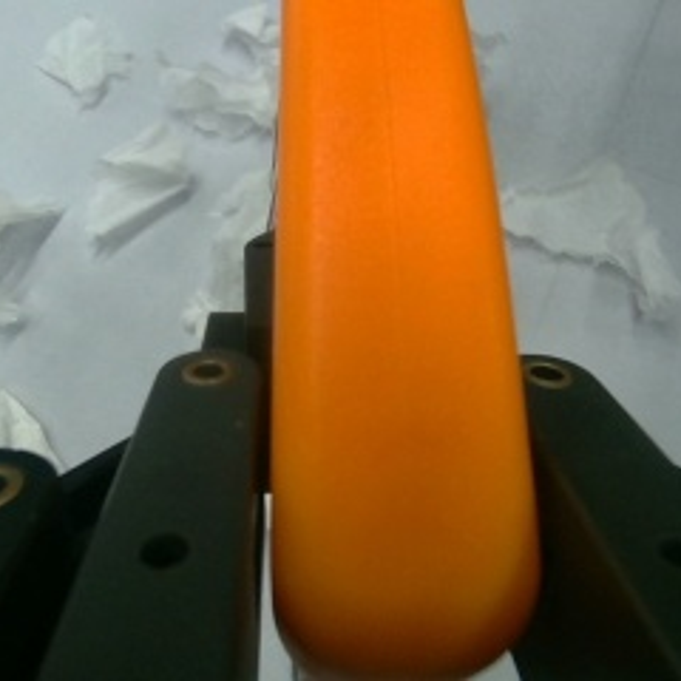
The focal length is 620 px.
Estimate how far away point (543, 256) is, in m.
0.23
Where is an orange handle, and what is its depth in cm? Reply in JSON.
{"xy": [404, 526], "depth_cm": 6.4}
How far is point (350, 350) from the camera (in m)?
0.07
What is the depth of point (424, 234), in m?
0.08
